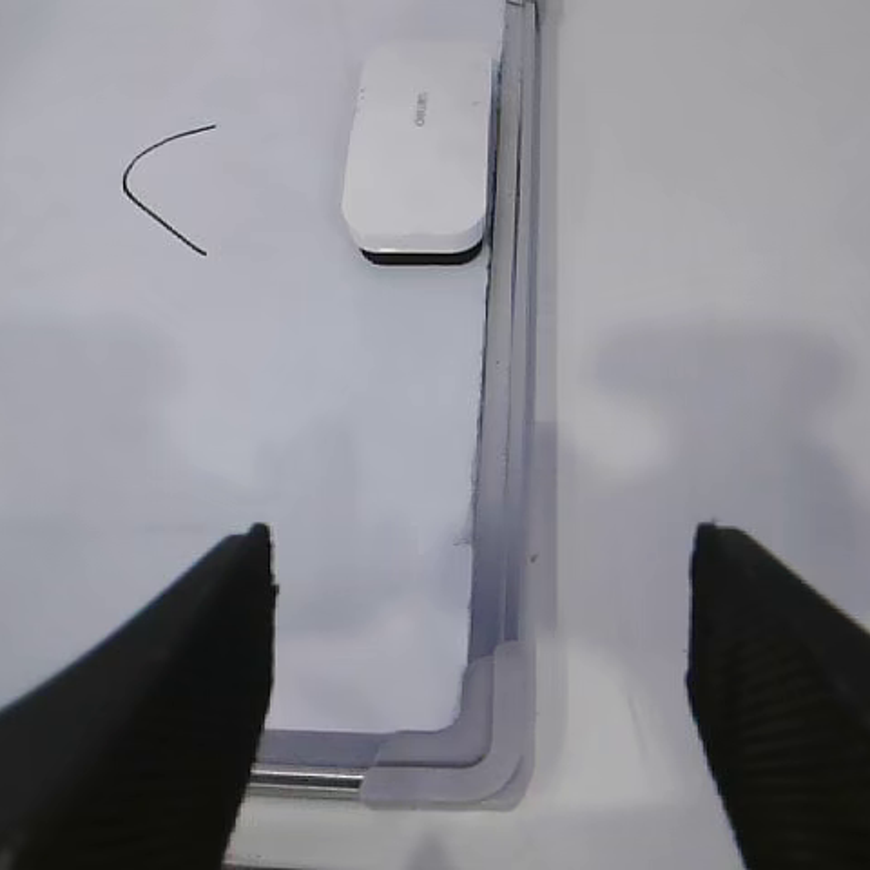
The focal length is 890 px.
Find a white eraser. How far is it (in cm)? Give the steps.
Position in the image: (415, 203)
Edges: (348, 150), (490, 155)
Span in pixels = √((490 - 348)² + (155 - 150)²) = 142 px
True span ≈ 6.3 cm
Depth = focal length · true span / span in pixels = 890 · 6.3 / 142 = 39.5 cm
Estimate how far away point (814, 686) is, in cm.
8.4
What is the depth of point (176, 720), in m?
0.09
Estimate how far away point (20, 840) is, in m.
0.06
